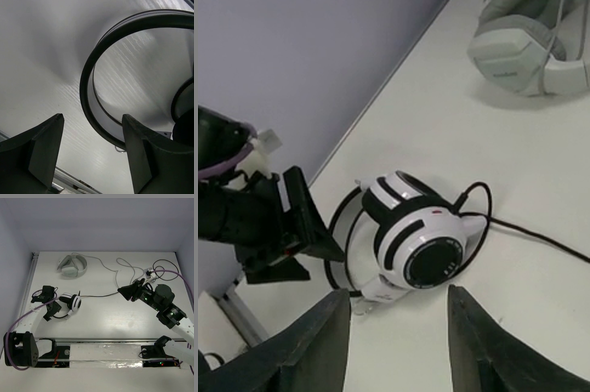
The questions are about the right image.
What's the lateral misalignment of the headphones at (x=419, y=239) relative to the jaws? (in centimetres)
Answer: 1.0 cm right
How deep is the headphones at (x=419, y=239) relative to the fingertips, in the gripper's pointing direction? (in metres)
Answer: approximately 0.211 m
